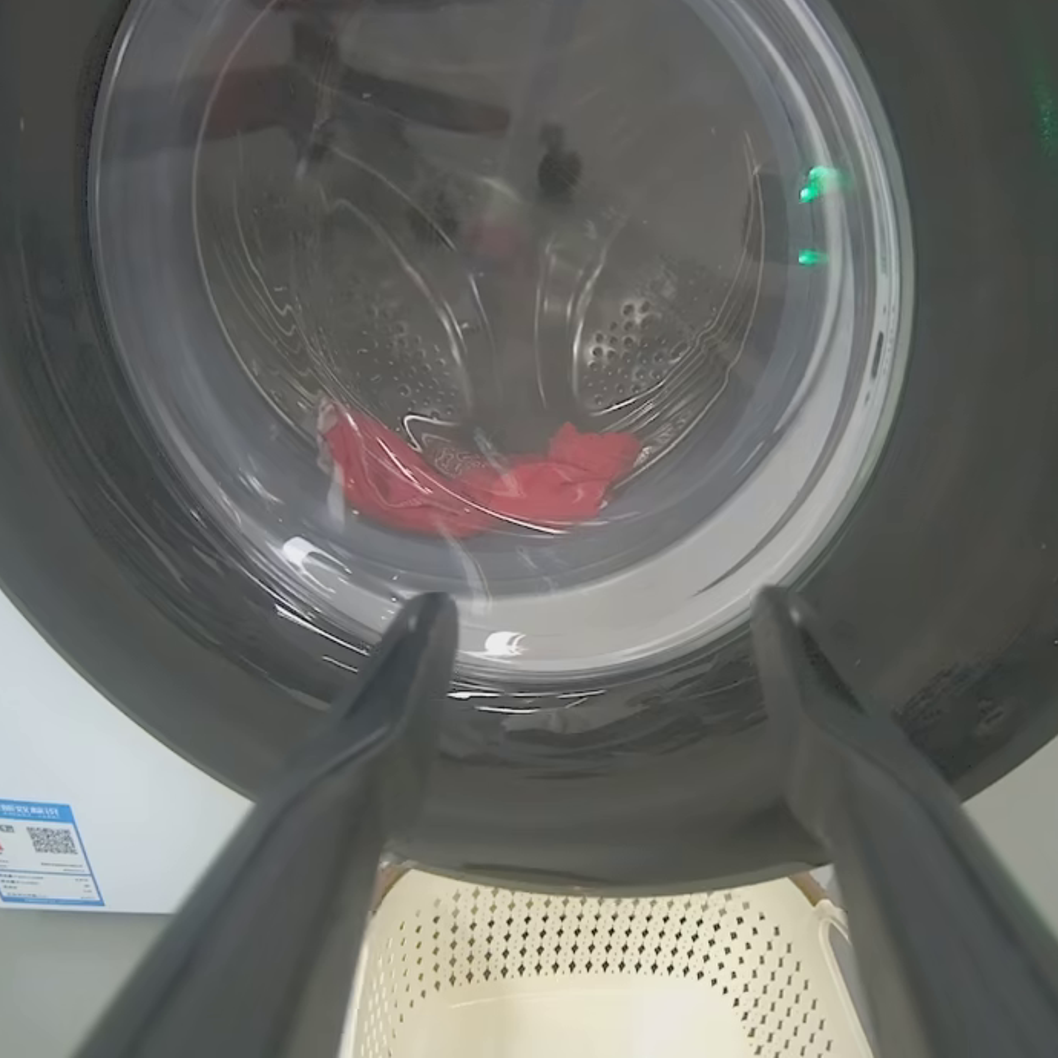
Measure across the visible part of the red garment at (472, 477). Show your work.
Actual span ≈ 14.8 cm
Edges: (338, 468), (607, 487)
Span in the image = √((607 − 338)² + (487 − 468)²) = 270 px
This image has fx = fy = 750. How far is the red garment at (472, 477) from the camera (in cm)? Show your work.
Depth = focal length × actual span / span in the image = 750 × 14.8 / 270 = 41.1 cm
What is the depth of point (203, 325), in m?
0.340
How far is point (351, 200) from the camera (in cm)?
34.2
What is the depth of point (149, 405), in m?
0.331
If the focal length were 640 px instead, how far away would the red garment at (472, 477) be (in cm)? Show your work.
Depth = focal length × actual span / span in the image = 640 × 14.8 / 270 = 35.1 cm
